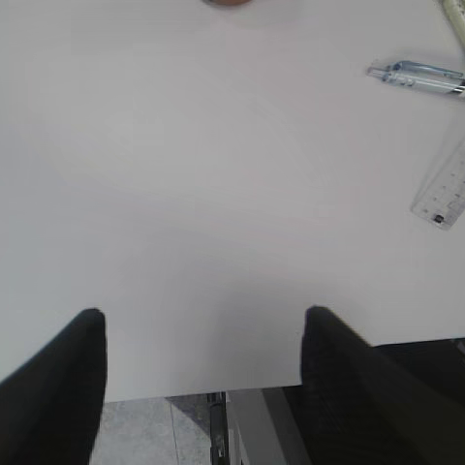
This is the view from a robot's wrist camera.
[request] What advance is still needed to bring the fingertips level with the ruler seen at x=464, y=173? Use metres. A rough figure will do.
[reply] Approx. 0.22 metres.
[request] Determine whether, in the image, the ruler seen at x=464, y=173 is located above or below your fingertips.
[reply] The ruler seen at x=464, y=173 appears above the fingertips in the image.
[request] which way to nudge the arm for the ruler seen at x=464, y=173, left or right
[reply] Right, no doubt.
